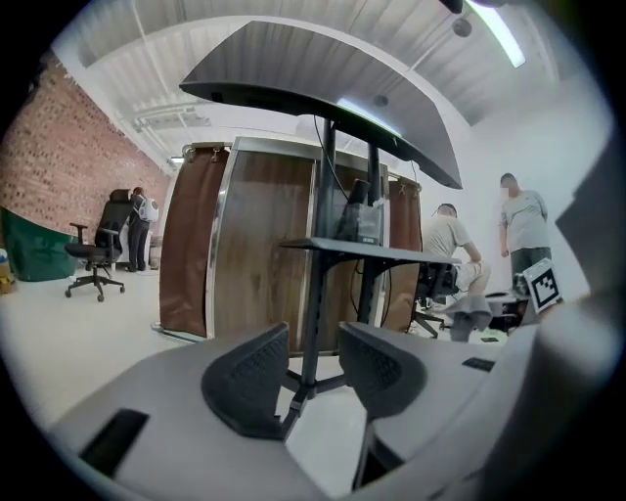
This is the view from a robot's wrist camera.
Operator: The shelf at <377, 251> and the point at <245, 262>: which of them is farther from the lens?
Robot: The point at <245, 262>, it's more distant.
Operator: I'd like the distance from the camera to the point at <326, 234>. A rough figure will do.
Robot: 44 centimeters.
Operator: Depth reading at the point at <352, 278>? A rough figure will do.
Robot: The camera is 63 centimeters from the point at <352, 278>.
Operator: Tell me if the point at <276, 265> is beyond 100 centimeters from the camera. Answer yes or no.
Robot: no
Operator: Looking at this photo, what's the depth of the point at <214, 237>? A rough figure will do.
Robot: It's about 53 centimeters away.
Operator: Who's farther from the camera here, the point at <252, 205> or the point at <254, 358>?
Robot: Farther: the point at <252, 205>
